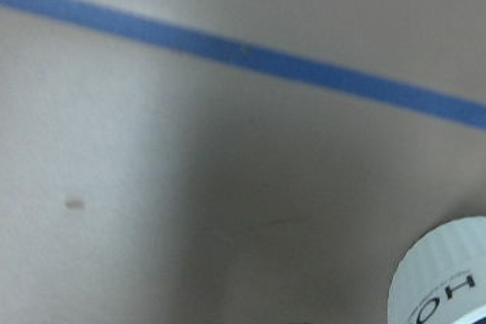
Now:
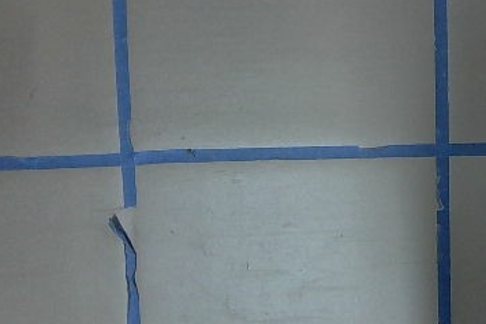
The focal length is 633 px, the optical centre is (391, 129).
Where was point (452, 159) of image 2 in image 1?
out of view
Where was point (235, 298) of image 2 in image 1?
out of view
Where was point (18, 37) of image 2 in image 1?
out of view
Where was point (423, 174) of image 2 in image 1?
out of view
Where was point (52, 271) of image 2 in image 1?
out of view
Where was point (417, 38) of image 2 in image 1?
out of view
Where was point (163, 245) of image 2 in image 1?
out of view
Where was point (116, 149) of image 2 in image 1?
out of view
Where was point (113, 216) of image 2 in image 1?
out of view
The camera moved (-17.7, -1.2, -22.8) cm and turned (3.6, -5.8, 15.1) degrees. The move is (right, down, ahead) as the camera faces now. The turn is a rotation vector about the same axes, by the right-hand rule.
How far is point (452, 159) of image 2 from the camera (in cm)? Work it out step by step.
In image 1: out of view, so can't triangulate
Estimated depth ≈ 48.2 cm
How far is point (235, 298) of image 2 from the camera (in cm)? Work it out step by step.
In image 1: out of view, so can't triangulate
Estimated depth ≈ 48.7 cm
